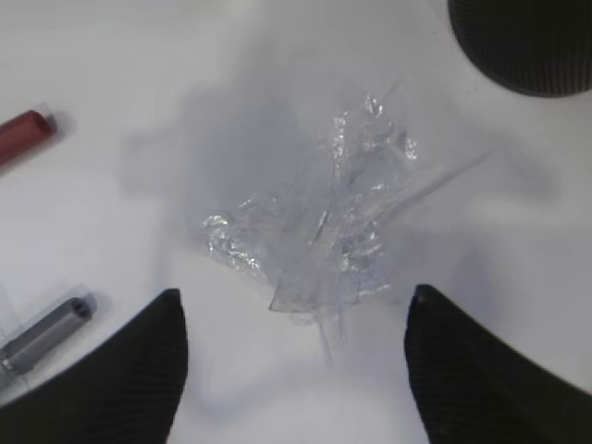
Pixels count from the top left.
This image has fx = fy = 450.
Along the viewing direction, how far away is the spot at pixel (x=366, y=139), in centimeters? ~18.1 centimeters
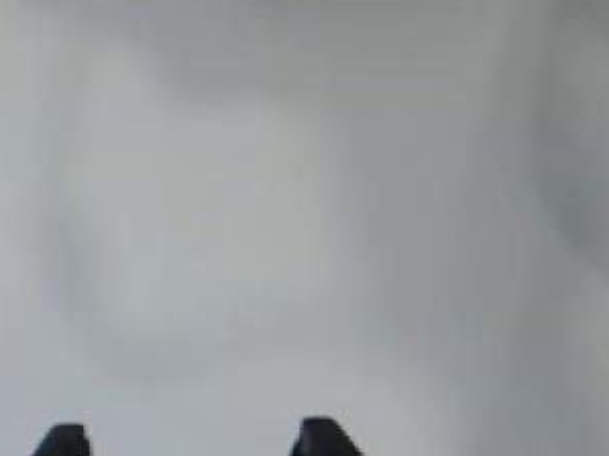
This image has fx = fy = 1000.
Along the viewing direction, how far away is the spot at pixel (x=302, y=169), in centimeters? ~29.2 centimeters
